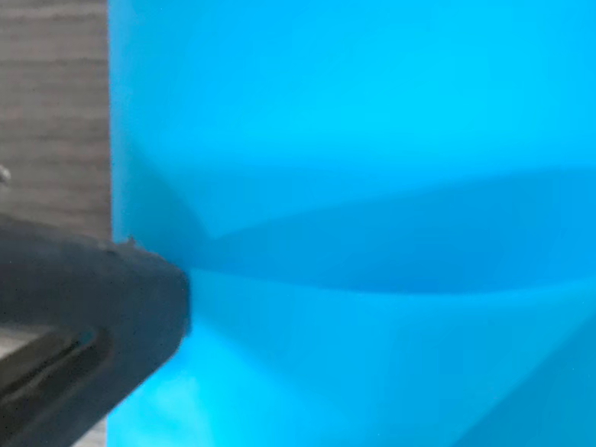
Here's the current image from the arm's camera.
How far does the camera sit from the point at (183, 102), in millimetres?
83
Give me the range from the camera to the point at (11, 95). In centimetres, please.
9.2
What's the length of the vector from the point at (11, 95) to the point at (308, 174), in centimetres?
5.3
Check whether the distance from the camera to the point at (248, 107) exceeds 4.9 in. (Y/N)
N
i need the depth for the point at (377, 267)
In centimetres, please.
7.6
